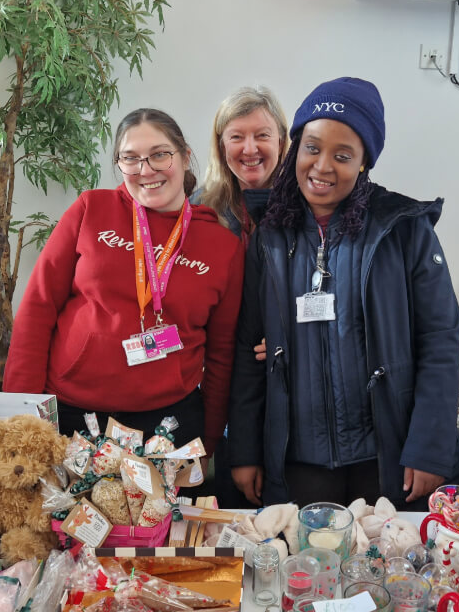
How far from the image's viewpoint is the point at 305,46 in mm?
3376

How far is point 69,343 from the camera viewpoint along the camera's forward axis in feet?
5.57

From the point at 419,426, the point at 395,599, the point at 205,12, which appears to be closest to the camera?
the point at 395,599

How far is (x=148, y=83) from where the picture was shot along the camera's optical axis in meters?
3.39

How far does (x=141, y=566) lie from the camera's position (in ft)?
3.88

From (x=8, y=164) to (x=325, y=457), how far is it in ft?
6.72

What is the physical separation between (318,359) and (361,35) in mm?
2403

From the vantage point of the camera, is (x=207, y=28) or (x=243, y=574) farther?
(x=207, y=28)

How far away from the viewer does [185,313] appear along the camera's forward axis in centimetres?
170

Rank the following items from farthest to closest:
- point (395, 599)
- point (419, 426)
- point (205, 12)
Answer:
point (205, 12) → point (419, 426) → point (395, 599)

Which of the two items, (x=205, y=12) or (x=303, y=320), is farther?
(x=205, y=12)

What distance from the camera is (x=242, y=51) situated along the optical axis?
3389 millimetres

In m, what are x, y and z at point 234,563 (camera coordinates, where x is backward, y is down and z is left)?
(-1.20, 0.51, -0.01)

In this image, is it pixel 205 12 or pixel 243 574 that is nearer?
pixel 243 574

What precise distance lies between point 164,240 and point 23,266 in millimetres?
2072

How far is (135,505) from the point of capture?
4.00ft

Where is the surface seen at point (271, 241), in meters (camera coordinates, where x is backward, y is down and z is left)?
(-1.71, -0.18, -0.12)

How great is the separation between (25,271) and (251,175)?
1.87 meters

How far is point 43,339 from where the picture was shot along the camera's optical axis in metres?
1.73

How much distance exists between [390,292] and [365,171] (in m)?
0.33

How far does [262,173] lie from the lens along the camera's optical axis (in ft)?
7.21

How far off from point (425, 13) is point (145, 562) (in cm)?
323

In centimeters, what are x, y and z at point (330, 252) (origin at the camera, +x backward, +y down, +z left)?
(-165, -14, -27)
